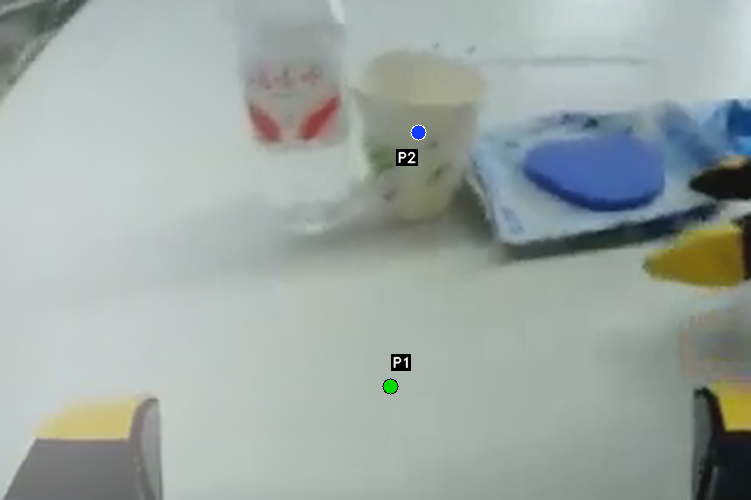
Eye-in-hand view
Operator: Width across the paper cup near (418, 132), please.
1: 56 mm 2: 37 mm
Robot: 1
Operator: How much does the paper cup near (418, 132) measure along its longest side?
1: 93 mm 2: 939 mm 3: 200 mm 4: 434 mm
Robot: 1
